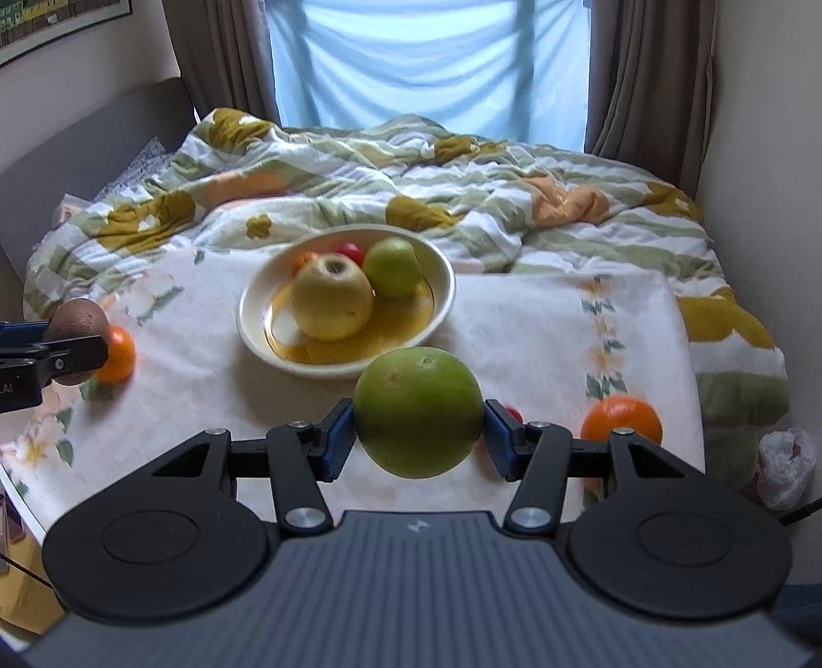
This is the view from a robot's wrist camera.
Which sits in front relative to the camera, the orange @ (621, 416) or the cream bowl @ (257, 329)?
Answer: The orange, I think.
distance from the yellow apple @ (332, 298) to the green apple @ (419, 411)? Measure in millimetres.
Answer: ~191 millimetres
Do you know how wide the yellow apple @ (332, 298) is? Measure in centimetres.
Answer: That'd be about 6.8 centimetres.
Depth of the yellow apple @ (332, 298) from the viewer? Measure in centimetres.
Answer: Roughly 28.8 centimetres.
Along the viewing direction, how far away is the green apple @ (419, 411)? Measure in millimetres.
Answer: Close to 114 millimetres.
